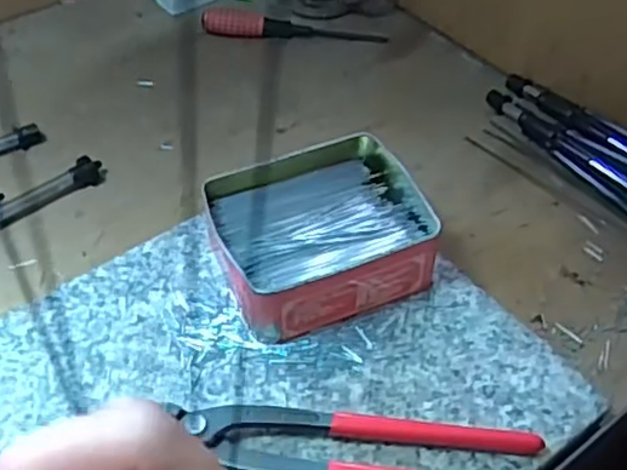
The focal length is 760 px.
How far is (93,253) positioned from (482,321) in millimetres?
261

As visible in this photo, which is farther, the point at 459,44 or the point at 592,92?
the point at 459,44

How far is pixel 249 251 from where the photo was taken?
447mm

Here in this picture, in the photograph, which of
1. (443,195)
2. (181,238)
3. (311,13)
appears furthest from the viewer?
(311,13)

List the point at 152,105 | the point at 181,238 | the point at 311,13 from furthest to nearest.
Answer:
the point at 311,13, the point at 152,105, the point at 181,238

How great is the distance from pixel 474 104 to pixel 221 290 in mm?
289

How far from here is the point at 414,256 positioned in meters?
0.43

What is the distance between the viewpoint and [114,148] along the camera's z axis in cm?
58.8

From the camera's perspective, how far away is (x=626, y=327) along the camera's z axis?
18.75 inches

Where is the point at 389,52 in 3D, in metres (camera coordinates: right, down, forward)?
(0.069, -0.164, 0.680)

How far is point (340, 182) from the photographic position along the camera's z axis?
0.49 meters

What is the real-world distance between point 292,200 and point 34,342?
0.569 ft

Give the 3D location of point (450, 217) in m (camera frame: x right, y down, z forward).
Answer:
(0.099, -0.013, 0.546)

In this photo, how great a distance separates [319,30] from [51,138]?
26.0cm

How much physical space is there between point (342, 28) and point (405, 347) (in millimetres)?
373

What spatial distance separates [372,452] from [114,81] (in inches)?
16.25

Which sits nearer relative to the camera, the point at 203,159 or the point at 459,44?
the point at 203,159

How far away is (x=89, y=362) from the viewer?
42.7 cm

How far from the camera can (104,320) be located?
1.464 feet

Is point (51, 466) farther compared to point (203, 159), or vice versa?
point (203, 159)

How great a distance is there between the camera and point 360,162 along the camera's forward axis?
1.627 ft

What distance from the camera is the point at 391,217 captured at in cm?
46.7

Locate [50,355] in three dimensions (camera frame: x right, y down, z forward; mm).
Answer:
(-149, 69, 431)
